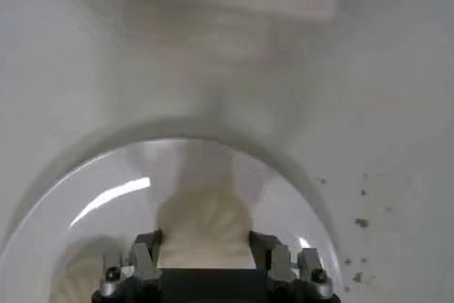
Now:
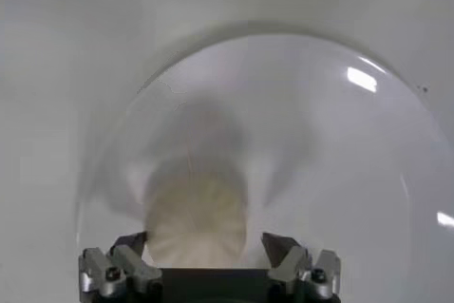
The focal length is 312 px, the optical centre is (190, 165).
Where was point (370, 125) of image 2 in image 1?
[268, 213]
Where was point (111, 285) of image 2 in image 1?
on the gripper
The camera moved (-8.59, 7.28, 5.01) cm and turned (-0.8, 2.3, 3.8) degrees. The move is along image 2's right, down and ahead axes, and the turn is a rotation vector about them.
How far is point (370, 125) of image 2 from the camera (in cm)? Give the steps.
In image 1: (268, 213)
Lens distortion: small
Without the rotation = (268, 213) rotated by (0.8, -2.3, -3.8) degrees = (258, 203)
Shift in x = 258 - 370 = -112 px
Pixels from centre = 258 - 190 = 68 px
Depth = (focal length * move right - pixels from centre * move ahead) / shift = (312 * (-8.59) - 68 * 5.01) / (-112) = (-2680.08 - 340.68) / (-112) = -3020.76 / (-112) = 27.0 cm
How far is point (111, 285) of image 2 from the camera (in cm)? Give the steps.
In image 1: it moves with the camera, so can't triangulate
Estimated depth ≈ 13.9 cm
